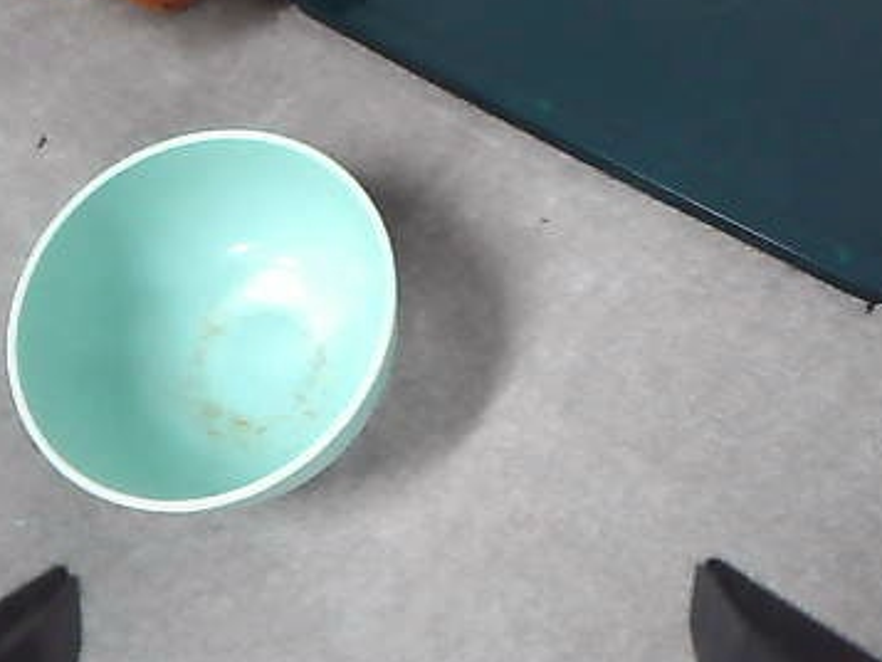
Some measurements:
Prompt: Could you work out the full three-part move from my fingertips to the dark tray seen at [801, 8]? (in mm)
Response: 139 millimeters right; 38 millimeters up; 284 millimeters forward.

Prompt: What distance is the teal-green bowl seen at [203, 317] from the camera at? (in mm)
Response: Approx. 377 millimeters.

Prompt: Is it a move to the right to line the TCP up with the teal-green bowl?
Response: No.

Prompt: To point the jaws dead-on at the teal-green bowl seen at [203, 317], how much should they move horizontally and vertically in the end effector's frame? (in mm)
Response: 62 millimeters left; 59 millimeters down.

